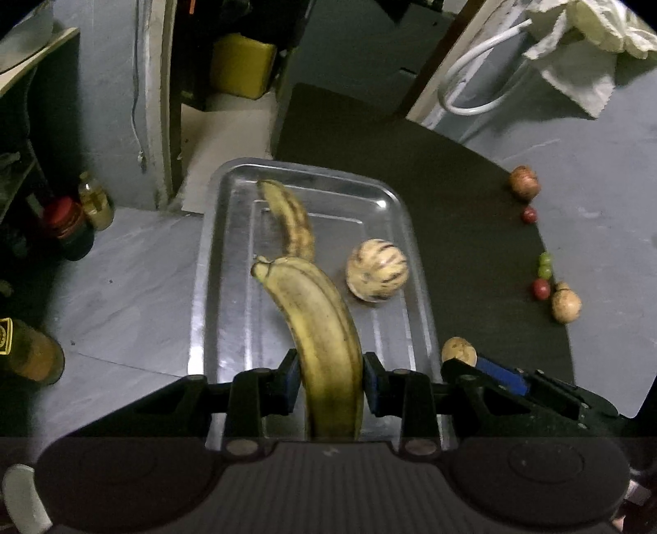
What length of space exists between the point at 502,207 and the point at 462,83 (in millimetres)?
402

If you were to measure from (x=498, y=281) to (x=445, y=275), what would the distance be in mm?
98

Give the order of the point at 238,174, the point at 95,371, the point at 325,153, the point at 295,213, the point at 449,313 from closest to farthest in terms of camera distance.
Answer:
the point at 295,213 → the point at 238,174 → the point at 449,313 → the point at 325,153 → the point at 95,371

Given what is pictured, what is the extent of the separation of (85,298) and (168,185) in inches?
19.83

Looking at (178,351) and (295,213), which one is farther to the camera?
(178,351)

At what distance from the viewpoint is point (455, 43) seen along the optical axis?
0.523 m

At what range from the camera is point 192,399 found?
0.263ft

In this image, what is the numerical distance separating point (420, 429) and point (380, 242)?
192 mm

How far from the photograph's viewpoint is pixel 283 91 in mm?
1029

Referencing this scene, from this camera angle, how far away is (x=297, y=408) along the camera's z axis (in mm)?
215

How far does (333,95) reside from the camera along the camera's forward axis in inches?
16.01

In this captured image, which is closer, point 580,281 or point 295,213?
point 295,213

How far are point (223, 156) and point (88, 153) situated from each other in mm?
623

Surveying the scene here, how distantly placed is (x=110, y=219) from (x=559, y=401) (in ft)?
4.260

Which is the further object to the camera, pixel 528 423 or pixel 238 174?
pixel 238 174

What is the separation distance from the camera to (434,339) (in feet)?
0.868

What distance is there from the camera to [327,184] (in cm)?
30.7

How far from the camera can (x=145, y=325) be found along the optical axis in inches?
33.33

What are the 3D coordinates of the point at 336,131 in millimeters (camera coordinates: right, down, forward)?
(7, -203, 367)

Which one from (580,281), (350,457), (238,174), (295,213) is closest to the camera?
(350,457)

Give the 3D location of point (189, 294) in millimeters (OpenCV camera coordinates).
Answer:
(-476, 35, 942)

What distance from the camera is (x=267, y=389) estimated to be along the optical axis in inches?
4.08

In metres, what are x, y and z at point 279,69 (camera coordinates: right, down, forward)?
(-0.295, -1.212, 1.384)
